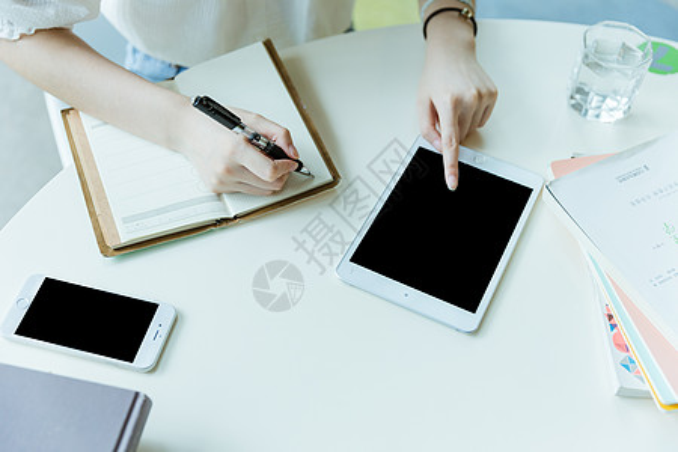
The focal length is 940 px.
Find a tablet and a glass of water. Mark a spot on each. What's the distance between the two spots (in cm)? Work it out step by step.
Tablet: at (442, 235), depth ≈ 91.9 cm
Glass of water: at (609, 71), depth ≈ 98.1 cm
Gap across the image ≈ 24.9 cm
Depth gap = 98.1 - 91.9 = 6.2 cm
Straight-line distance = √(gap across the image² + depth gap²) = √(24.9² + 6.2²) = 25.7 cm
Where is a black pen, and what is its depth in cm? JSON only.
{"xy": [244, 130], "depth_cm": 91.4}
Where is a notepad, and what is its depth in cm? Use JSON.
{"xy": [169, 180], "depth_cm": 94.8}
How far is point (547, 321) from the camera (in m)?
0.889
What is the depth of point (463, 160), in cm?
97.1
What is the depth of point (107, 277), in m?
0.901
